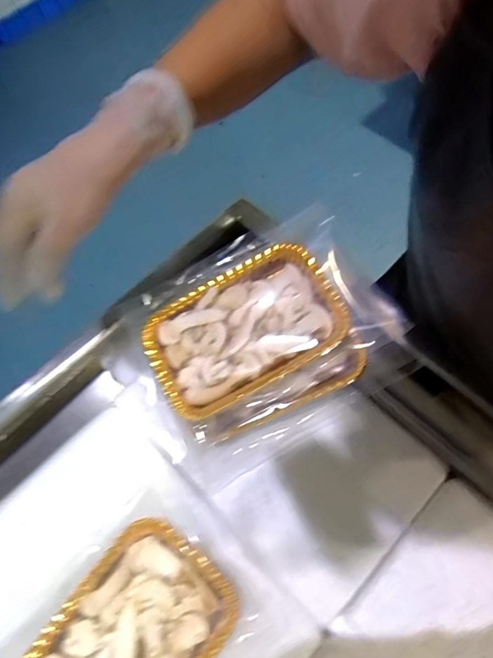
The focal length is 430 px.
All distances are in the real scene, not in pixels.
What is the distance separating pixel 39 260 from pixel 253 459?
0.264 metres

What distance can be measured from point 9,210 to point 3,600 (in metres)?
0.349

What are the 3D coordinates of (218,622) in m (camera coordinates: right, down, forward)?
(-0.024, 0.247, 0.360)

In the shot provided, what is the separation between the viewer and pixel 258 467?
16.55 inches

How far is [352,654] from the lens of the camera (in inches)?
14.21

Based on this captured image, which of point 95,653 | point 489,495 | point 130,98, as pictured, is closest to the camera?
point 130,98

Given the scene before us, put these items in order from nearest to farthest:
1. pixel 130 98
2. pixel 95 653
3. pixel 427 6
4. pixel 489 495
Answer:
pixel 427 6 → pixel 130 98 → pixel 95 653 → pixel 489 495

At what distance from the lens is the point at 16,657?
1.205 feet

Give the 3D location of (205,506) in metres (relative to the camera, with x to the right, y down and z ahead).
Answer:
(-0.040, 0.170, 0.411)

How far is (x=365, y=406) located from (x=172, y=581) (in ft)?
0.792

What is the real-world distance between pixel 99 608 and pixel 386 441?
0.987 ft

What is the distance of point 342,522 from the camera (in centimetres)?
39.9

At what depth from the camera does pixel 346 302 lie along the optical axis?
1.368ft

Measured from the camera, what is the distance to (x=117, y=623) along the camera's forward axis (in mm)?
367

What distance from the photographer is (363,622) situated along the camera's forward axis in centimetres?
36.6

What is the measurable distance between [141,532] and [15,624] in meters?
0.136

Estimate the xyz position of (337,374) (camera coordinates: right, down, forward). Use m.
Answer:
(0.088, 0.044, 0.412)

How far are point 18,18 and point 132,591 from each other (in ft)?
9.075

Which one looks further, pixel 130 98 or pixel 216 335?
pixel 216 335

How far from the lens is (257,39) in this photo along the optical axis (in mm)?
323

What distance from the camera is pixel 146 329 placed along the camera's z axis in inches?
17.13

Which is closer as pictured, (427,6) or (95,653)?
(427,6)
